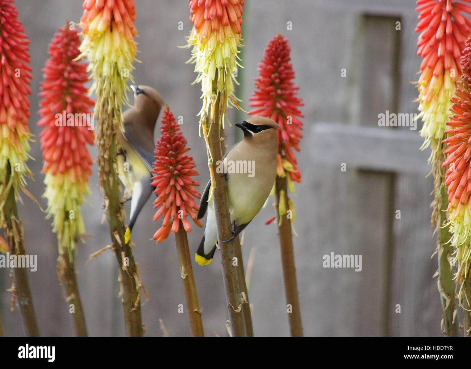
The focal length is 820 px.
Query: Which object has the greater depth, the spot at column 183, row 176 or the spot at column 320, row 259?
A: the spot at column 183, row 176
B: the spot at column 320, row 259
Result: B: the spot at column 320, row 259
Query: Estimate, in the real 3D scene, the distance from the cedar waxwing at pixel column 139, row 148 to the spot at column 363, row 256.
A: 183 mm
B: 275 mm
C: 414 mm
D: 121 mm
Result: B: 275 mm
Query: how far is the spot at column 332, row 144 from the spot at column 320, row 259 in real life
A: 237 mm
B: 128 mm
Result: B: 128 mm
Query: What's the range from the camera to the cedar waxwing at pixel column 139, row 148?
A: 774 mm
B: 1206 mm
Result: A: 774 mm
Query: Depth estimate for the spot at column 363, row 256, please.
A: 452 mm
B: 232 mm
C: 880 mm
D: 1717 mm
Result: C: 880 mm
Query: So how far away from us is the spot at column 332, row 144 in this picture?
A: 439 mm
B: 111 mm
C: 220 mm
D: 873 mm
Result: D: 873 mm
